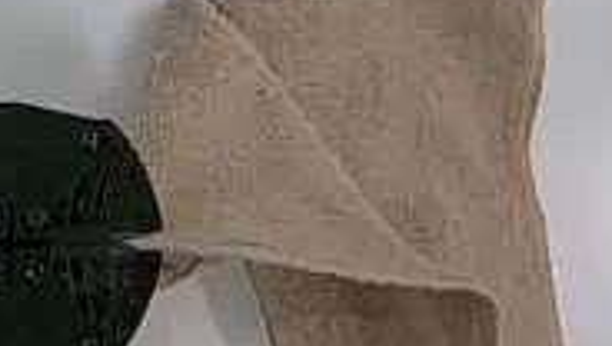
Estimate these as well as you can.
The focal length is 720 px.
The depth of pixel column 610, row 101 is 49 cm.
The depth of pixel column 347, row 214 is 31 cm.
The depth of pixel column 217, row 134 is 29 cm.
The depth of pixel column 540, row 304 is 39 cm.
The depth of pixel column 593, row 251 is 45 cm.
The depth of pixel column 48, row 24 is 27 cm.
